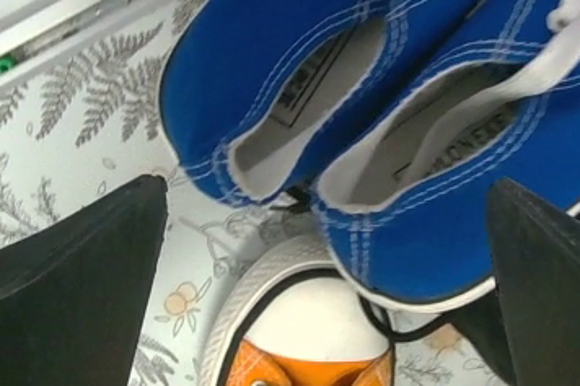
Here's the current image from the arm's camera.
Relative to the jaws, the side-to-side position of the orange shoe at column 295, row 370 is 14 mm left.
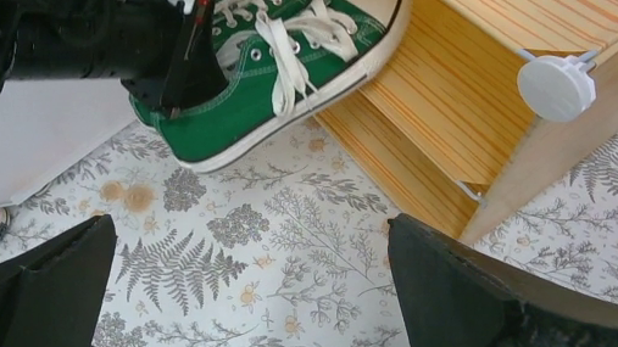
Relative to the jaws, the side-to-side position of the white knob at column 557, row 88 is 149 mm right.
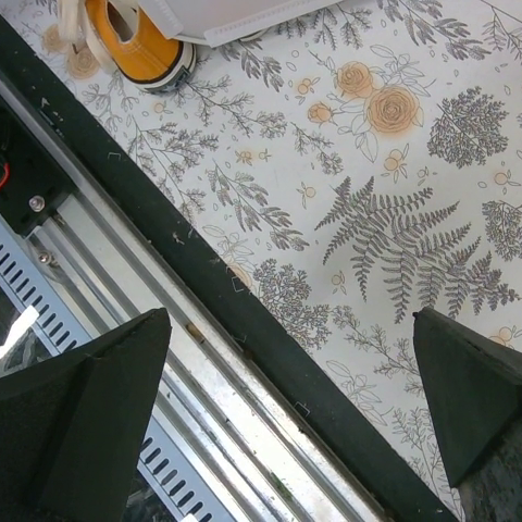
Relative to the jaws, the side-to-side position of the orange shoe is 107 mm left.
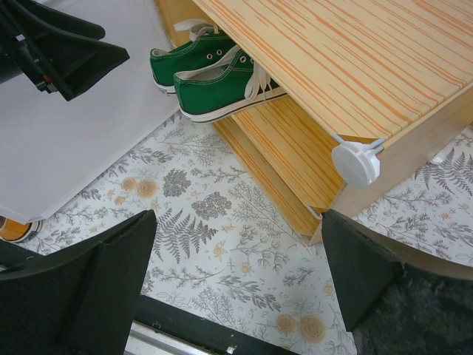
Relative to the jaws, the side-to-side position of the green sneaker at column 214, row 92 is 35 mm left.
